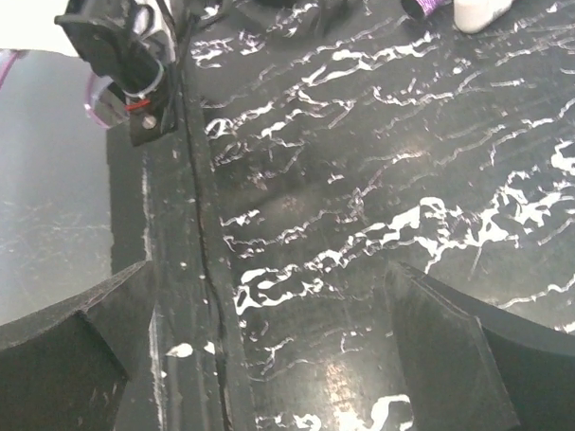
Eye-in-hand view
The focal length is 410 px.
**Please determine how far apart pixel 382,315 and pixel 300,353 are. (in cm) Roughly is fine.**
roughly 8 cm

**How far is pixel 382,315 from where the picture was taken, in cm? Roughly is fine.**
roughly 35 cm

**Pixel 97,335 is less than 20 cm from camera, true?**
yes

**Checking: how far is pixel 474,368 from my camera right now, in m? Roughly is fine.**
roughly 0.08 m

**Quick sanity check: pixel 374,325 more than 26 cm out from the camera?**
yes

